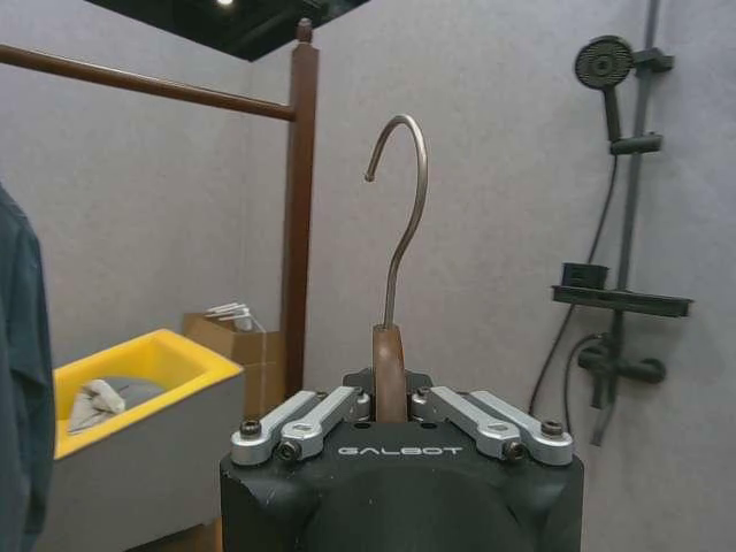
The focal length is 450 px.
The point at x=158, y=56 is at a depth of two hundred five centimetres.
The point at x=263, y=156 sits two hundred thirty-five centimetres from the camera.
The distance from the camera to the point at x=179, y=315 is two hundred twenty-three centimetres.
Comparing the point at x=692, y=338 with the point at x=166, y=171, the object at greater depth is the point at x=166, y=171.
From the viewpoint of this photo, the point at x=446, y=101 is one hundred forty-seven centimetres away.
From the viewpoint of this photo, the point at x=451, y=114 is one hundred forty-six centimetres away.
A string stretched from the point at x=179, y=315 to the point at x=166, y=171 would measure seventy centimetres.
